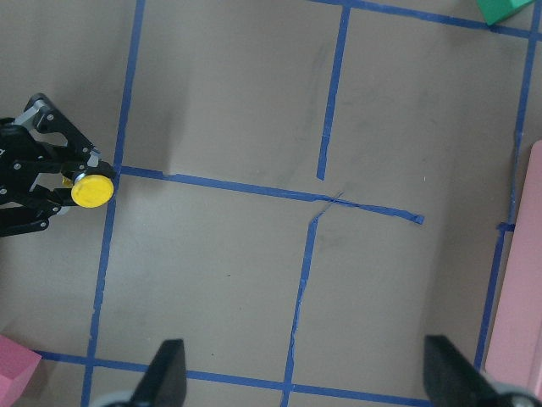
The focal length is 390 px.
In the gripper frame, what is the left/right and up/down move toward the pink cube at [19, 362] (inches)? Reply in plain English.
It's 11.9 in left and 5.9 in down in the gripper's frame.
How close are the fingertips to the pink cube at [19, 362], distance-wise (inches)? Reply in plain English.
Estimated at 17.0 in.
